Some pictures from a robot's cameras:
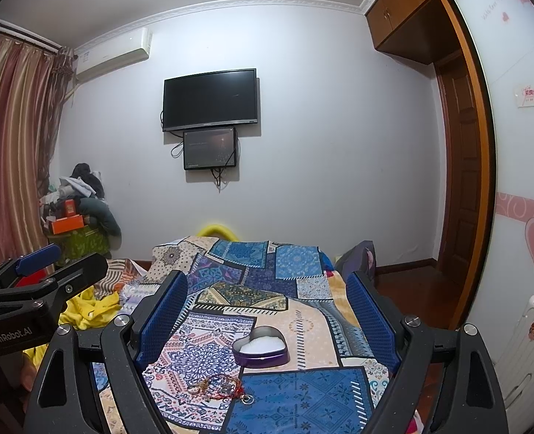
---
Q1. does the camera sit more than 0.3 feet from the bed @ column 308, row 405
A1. Yes.

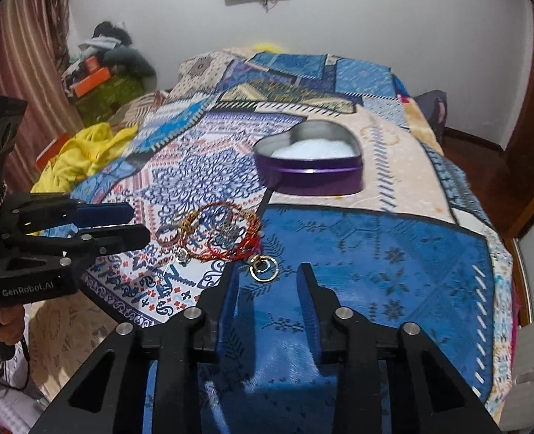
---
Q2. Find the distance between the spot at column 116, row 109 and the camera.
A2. 3.5 feet.

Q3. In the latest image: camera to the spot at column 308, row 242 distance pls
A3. 0.5 feet.

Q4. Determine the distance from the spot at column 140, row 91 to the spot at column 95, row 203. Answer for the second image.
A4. 5.9 feet.

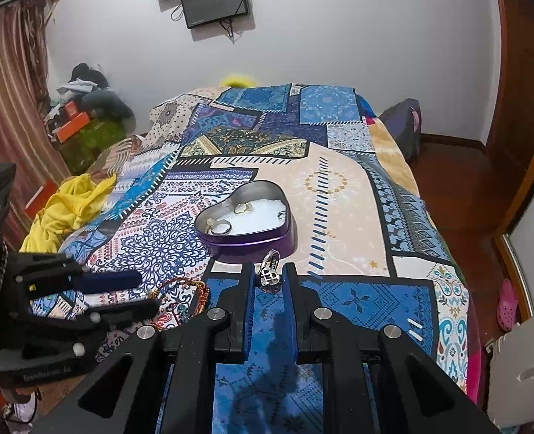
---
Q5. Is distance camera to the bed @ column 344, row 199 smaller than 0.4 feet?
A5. No.

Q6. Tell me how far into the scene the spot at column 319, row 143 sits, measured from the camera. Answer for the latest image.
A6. 1.9 feet.

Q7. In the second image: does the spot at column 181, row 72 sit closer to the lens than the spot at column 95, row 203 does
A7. No.

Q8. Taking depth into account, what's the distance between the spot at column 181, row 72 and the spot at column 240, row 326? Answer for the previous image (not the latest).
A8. 2.7 feet.

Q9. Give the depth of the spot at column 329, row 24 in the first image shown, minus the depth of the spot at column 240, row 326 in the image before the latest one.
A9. 4.2 feet.

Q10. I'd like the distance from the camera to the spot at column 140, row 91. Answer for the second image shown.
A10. 4.7 feet.

